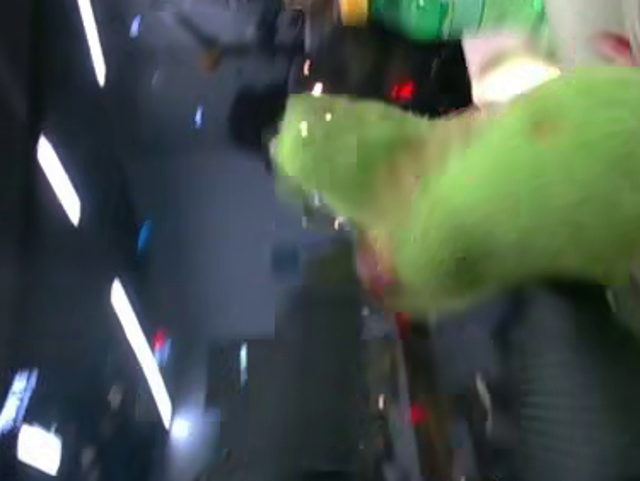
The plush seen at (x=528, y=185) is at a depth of 3.1 in.
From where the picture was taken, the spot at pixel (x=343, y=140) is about 3.9 in away.
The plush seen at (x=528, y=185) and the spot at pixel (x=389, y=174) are 0.8 in apart.
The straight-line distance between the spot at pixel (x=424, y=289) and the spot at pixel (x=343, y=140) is 1.1 in.
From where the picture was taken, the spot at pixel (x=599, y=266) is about 3.1 in away.
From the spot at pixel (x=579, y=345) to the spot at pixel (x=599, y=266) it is 0.5 in.
